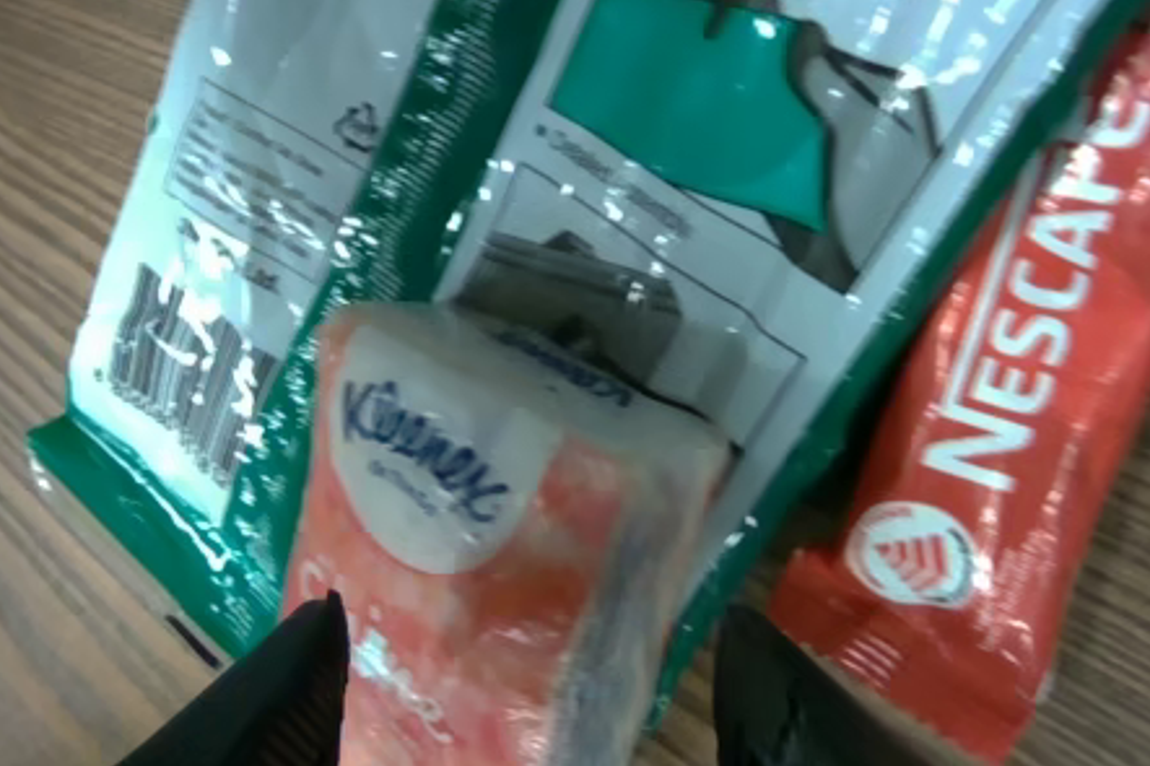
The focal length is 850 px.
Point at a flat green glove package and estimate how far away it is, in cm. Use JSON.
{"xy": [484, 128], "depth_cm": 12.5}
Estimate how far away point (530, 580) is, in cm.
9.9
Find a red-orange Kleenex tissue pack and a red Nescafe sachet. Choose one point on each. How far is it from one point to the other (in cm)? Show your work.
Red-orange Kleenex tissue pack: at (484, 569), depth ≈ 10.1 cm
Red Nescafe sachet: at (1005, 440), depth ≈ 9.6 cm
Gap in the image plane ≈ 6.2 cm
Depth gap = 10.1 − 9.6 = 0.5 cm
Straight-line distance = √(gap in the image plane² + depth gap²) = √(6.2² + 0.5²) = 6.2 cm
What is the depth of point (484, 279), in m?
0.129
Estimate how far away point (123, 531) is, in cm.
17.4
